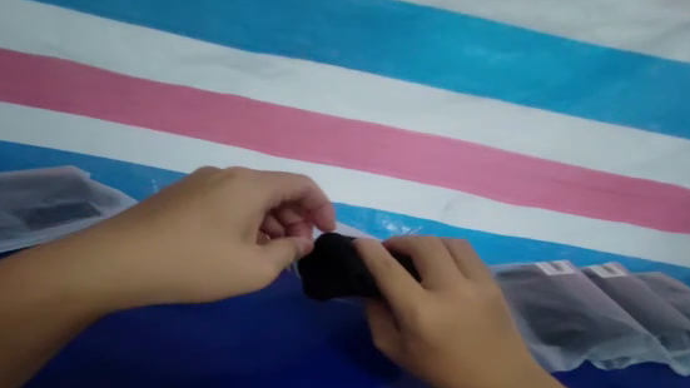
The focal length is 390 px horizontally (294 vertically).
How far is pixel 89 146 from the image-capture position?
444 mm

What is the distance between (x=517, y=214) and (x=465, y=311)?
340 mm

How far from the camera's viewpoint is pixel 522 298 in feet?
1.24

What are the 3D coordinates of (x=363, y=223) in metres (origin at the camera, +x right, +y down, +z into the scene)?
(0.024, 0.052, 0.517)

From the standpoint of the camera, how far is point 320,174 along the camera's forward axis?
0.49 metres

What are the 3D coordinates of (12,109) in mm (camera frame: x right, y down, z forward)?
(-337, -108, 435)

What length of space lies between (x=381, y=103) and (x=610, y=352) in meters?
0.38

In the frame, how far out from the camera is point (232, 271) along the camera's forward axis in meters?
0.17

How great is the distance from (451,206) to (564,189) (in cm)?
12.7

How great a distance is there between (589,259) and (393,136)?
0.34 meters

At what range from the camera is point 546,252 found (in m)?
0.52

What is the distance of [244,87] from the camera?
1.479 feet

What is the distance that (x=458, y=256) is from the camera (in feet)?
0.74

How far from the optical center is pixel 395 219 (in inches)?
20.52

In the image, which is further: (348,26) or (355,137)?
(355,137)

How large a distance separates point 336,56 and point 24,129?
12.99 inches

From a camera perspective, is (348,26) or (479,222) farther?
(479,222)

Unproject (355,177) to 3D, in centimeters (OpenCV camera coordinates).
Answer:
(1.3, -2.3, 49.3)

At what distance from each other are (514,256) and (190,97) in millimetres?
467

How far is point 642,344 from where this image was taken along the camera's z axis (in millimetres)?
308
